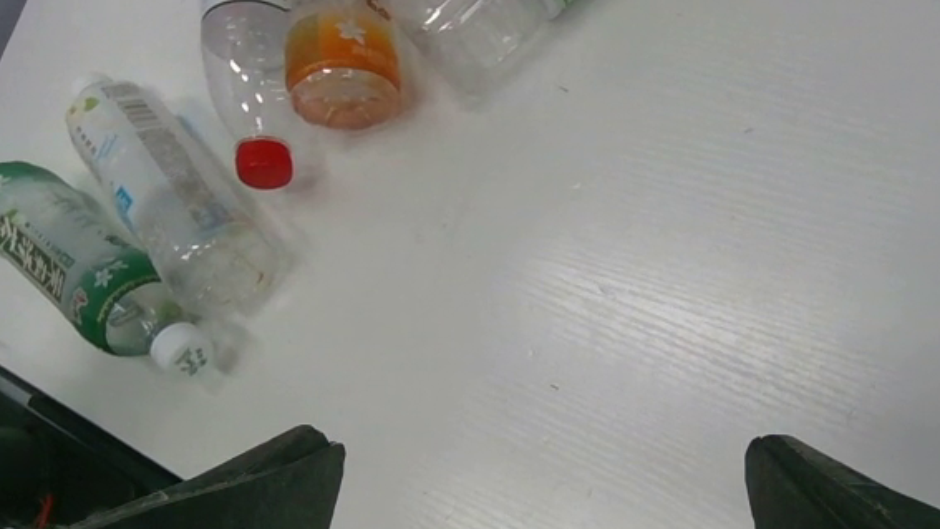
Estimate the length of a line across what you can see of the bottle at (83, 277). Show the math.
Physical size ~ 5.5 cm
Endpoints: (57, 305), (122, 237)
Size in the image = sqrt((122 - 57)**2 + (305 - 237)**2) = 94 px
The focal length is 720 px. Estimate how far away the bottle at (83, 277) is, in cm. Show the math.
Distance from the camera = focal length * physical size / size in the image = 720 * 5.5 / 94 = 42.1 cm
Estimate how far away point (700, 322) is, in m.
0.355
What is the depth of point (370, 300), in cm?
42.4
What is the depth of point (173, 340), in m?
0.413
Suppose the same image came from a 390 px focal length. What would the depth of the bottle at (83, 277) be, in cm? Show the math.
Distance from the camera = focal length * physical size / size in the image = 390 * 5.5 / 94 = 22.8 cm
